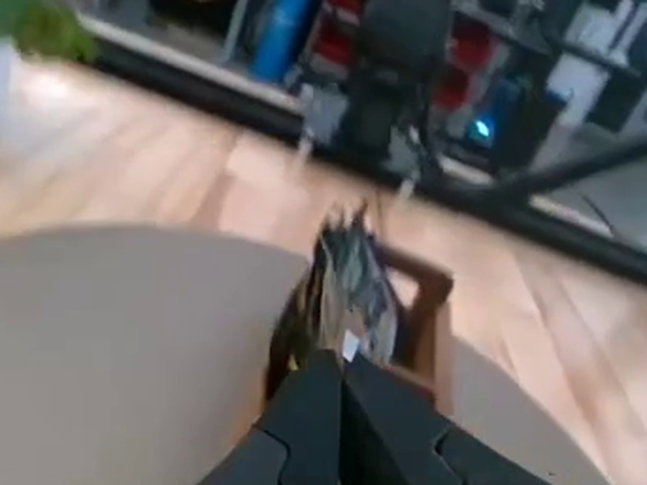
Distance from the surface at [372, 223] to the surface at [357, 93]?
About 14.9 cm
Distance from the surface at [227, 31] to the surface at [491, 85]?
About 185.4 cm
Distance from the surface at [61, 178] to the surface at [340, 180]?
About 27.4 cm
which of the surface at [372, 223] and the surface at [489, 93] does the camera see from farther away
The surface at [489, 93]
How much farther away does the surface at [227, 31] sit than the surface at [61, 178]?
About 395.2 cm
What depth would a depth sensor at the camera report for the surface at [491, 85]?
About 422.9 cm
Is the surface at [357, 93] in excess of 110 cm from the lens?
No
